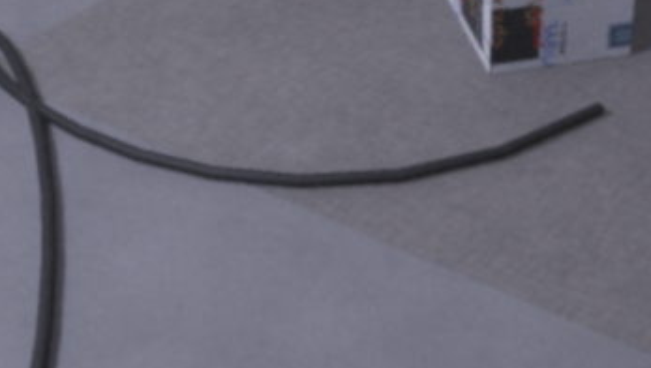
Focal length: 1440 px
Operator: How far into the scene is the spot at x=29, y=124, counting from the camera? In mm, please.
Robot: 687
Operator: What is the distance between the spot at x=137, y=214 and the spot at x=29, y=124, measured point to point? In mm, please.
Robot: 93
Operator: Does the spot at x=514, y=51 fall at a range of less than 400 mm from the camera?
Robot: no
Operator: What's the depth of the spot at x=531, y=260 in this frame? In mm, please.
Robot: 586
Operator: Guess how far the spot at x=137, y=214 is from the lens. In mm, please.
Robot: 626
